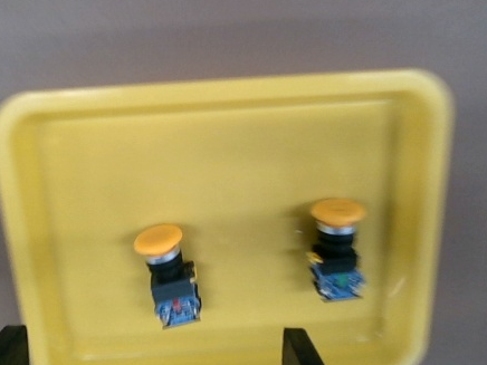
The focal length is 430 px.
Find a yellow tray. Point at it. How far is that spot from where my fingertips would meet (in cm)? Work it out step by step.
Where the fingertips would meet: at (160, 338), depth ≈ 16.4 cm
Yellow tray: at (220, 146), depth ≈ 33.3 cm
Ahead = object depth - fingertip depth = 33.3 - 16.4 = 16.9 cm
Right of the fingertips ≈ 3.5 cm
Down from the fingertips ≈ -8.6 cm
Total distance = √(ahead² + right² + down²) = √(16.9² + 3.5² + (-8.6)²) = 19.3 cm
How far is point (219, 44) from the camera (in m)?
0.313
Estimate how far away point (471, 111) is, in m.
0.330
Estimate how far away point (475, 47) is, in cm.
31.7
